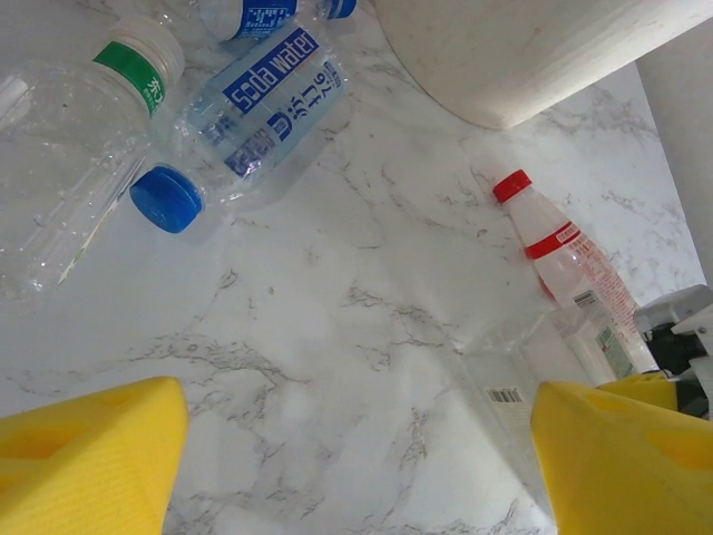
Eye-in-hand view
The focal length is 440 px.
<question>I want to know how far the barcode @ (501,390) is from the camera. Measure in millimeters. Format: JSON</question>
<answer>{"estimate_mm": 320}</answer>
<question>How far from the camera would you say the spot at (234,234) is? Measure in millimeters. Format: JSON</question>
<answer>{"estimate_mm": 267}</answer>
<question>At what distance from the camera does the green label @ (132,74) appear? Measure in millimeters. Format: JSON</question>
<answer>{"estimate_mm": 215}</answer>
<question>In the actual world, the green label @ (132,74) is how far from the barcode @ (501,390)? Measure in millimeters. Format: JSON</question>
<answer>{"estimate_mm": 306}</answer>
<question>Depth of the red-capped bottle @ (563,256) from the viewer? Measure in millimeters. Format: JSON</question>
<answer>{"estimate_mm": 370}</answer>
